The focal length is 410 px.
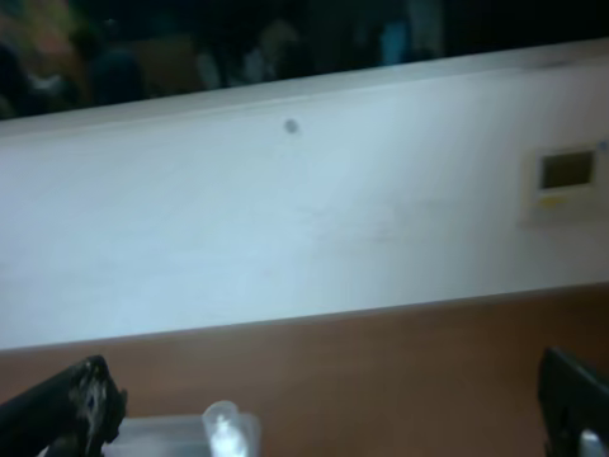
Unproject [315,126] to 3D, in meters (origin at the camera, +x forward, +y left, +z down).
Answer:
(0.615, -0.016, -0.153)

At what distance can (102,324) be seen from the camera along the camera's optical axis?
2.461 ft

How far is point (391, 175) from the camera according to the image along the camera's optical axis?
647 mm

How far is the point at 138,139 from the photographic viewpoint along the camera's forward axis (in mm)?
621

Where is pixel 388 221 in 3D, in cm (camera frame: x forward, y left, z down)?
(67.7, -13.9, -1.2)

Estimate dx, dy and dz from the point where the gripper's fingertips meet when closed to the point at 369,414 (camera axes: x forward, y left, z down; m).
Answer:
(0.423, -0.082, 0.200)

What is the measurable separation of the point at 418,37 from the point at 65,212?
605 mm

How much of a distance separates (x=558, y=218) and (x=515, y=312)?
0.174m

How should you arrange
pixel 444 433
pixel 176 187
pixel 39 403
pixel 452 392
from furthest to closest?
pixel 176 187 > pixel 452 392 > pixel 444 433 > pixel 39 403

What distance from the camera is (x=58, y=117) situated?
612 millimetres

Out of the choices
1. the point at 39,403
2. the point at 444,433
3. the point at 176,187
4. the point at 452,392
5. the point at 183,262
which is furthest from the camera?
the point at 183,262

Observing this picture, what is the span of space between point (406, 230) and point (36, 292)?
0.652 meters

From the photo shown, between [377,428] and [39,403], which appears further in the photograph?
[377,428]

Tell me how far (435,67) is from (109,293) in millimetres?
648

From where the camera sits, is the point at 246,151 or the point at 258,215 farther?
the point at 258,215

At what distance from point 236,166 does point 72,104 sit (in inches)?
10.16

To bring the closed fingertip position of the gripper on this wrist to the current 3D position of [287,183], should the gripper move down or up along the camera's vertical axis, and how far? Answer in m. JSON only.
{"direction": "up", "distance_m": 0.106}

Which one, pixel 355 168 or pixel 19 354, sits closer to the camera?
pixel 355 168

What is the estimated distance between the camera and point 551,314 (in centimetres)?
64.2

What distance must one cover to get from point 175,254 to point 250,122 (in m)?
0.258

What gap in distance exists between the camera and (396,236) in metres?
0.688

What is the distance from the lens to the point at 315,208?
0.668m

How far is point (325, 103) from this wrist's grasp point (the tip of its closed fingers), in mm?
553

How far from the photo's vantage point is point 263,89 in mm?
599

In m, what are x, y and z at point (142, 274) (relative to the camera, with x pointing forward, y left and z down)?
(0.712, 0.279, 0.080)

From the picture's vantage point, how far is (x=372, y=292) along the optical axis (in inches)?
28.80

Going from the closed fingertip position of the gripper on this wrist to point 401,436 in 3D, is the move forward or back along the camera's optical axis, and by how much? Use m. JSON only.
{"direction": "forward", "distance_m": 0.390}
